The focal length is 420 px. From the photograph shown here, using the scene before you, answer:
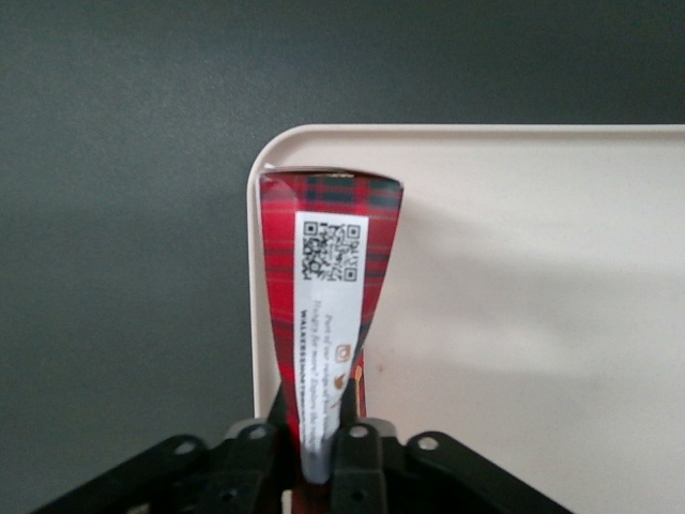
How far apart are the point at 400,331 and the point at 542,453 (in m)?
0.107

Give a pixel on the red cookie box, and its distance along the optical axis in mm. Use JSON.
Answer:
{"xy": [326, 311], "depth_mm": 109}

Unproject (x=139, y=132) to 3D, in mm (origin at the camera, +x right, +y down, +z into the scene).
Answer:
(-110, -70, 220)

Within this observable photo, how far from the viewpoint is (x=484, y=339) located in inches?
8.87

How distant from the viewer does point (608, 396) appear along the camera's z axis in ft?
0.742

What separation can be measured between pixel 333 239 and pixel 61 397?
231 millimetres

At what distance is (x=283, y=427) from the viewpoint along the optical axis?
124mm

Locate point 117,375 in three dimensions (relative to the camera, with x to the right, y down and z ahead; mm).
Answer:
(-133, 65, 239)

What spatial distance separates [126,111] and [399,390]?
211mm

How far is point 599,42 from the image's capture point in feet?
0.672

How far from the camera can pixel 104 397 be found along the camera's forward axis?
9.52 inches

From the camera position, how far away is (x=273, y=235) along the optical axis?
0.107m

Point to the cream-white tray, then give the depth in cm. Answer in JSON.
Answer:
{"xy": [536, 322], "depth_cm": 22.3}

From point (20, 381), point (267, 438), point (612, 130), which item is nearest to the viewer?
point (267, 438)

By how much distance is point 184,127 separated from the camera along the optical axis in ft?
0.718

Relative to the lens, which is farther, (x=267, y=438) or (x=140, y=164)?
(x=140, y=164)

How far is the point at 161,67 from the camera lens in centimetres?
21.5

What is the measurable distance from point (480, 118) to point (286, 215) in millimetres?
150

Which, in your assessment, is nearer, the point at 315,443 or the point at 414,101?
the point at 315,443
